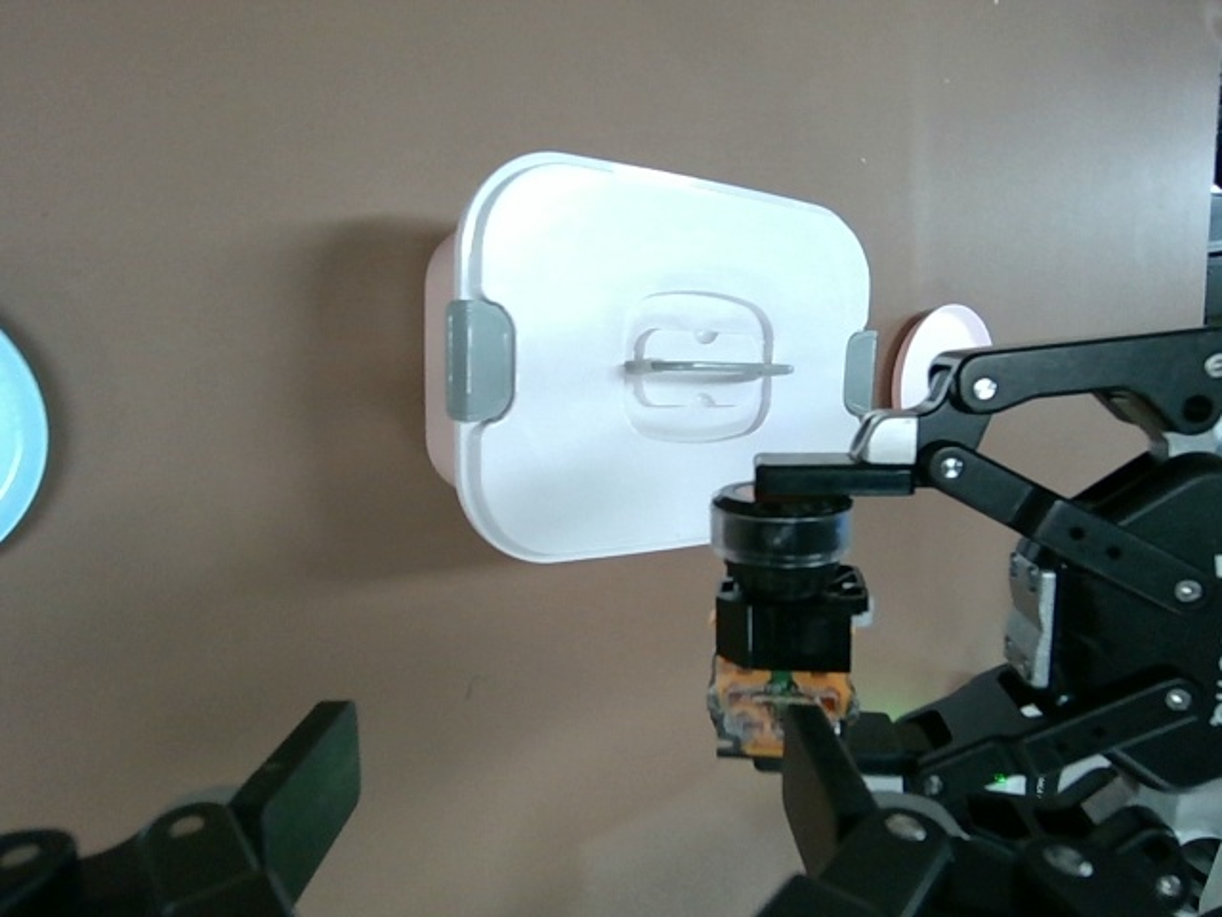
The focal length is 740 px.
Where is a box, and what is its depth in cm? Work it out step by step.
Location: (575, 346)
Endpoints: (648, 170), (648, 551)
Span in pixels = 551 - 170 = 381 px
Real span ≈ 23.7 cm
Distance = focal length · real span / span in pixels = 740 · 23.7 / 381 = 46.0 cm
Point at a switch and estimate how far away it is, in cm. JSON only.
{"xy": [785, 610], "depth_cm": 14.7}
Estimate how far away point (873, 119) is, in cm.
76.5
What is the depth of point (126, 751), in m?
0.469
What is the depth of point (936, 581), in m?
0.928
